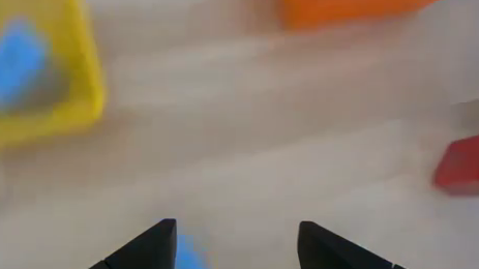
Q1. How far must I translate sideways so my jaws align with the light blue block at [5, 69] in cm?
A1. left by 12.7 centimeters

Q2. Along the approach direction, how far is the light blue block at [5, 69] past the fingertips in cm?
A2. about 10.7 centimeters

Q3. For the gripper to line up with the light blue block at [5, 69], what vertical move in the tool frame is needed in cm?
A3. up by 4.7 centimeters

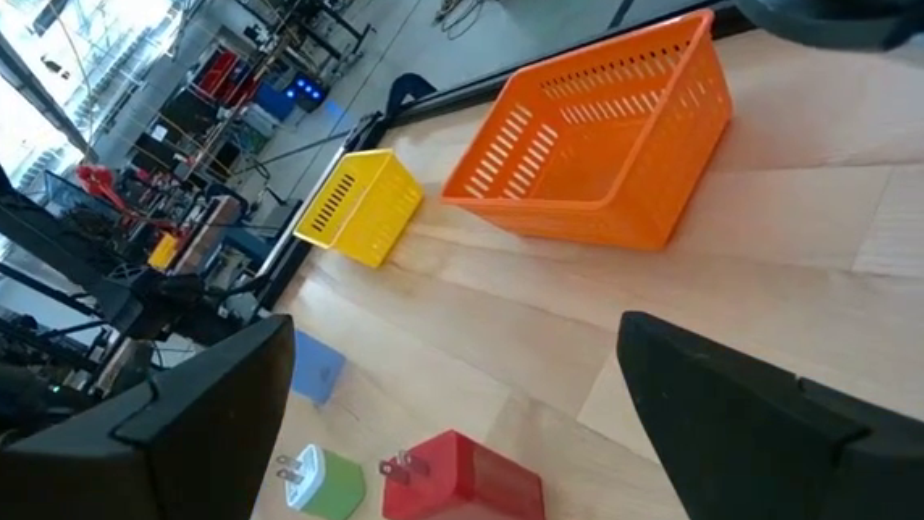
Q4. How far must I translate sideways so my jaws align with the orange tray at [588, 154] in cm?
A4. right by 10.4 centimeters

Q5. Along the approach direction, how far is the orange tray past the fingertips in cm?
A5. about 24.5 centimeters

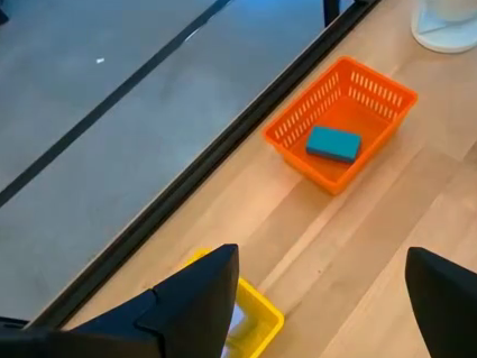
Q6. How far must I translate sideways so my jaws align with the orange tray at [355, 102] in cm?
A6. right by 7.8 centimeters

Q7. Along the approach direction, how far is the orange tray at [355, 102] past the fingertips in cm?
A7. about 40.0 centimeters

